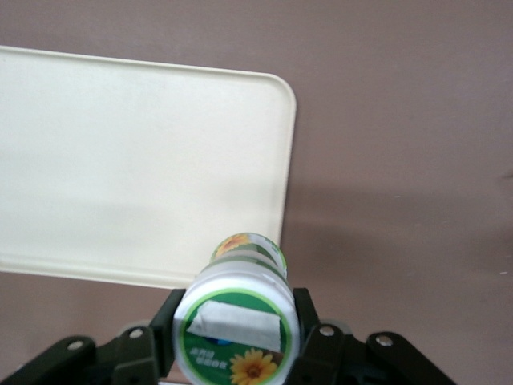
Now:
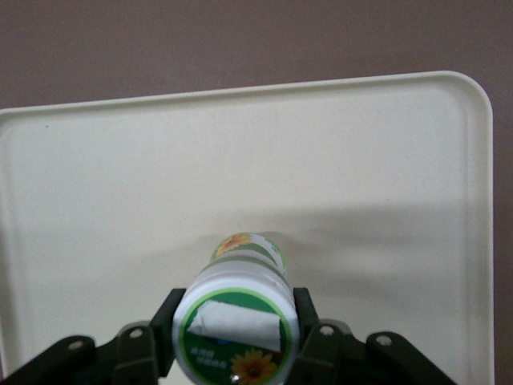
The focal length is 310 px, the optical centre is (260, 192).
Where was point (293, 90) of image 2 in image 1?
[176, 67]
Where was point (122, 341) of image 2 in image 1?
on the gripper
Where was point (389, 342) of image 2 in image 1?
on the gripper
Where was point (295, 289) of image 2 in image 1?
on the gripper
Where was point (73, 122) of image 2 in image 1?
[22, 60]
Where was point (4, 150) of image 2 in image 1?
out of view
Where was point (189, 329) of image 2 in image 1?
moved
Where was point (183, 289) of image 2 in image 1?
on the gripper
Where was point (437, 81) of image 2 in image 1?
[269, 79]
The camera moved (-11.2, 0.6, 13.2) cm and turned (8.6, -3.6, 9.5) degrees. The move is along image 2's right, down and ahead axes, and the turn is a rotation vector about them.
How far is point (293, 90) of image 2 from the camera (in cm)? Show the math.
Same point in image 1: (176, 67)
Lens distortion: small
With the camera's turn undone = (176, 67) rotated by (-8.6, 3.6, -9.5) degrees = (185, 133)
Shift in x = 185 - 293 = -108 px
Pixels from centre = 185 - 260 = -75 px
Depth = (focal length · move right - pixels from centre · move ahead) / shift = (310 · (-11.2) - (-75) · 13.2) / (-108) = (-3472 - (-990)) / (-108) = -2482 / (-108) = 23.0 cm
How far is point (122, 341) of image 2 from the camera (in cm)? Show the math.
Same point in image 1: it moves with the camera, so can't triangulate
Depth ≈ 10.1 cm
